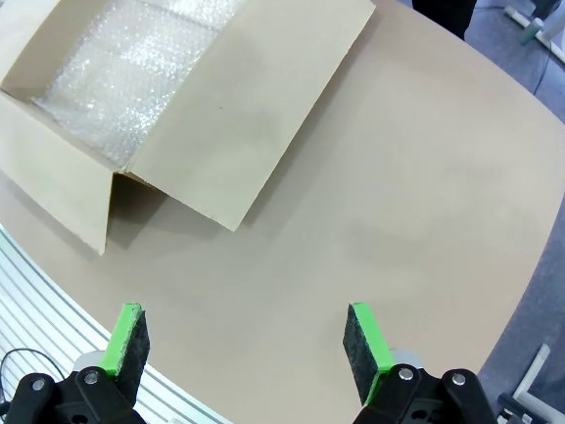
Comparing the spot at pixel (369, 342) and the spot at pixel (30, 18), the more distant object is the spot at pixel (30, 18).
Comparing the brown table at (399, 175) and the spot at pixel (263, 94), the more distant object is the brown table at (399, 175).
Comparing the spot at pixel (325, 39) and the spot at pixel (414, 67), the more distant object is the spot at pixel (414, 67).
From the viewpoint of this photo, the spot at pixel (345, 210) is 15.9 in away.
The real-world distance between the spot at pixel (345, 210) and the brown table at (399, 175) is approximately 3.1 in.
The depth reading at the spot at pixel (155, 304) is 15.8 in.
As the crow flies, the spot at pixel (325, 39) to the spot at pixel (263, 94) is 4.0 in.
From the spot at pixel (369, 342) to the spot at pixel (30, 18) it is 21.2 in.
